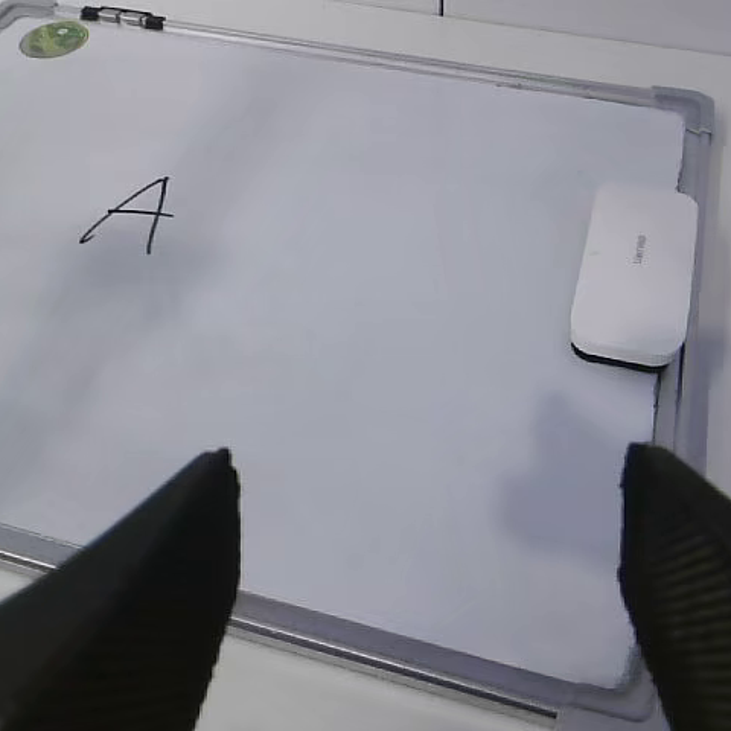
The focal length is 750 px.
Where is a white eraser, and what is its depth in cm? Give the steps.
Pixel: (632, 303)
Endpoints: (581, 268), (692, 284)
Span in pixels = sqrt((692 - 581)^2 + (284 - 268)^2) = 112 px
Actual span: about 6.2 cm
Distance from the camera = focal length * actual span / span in pixels = 750 * 6.2 / 112 = 41.5 cm
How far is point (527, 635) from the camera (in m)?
0.33
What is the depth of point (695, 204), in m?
0.46
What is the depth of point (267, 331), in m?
0.44
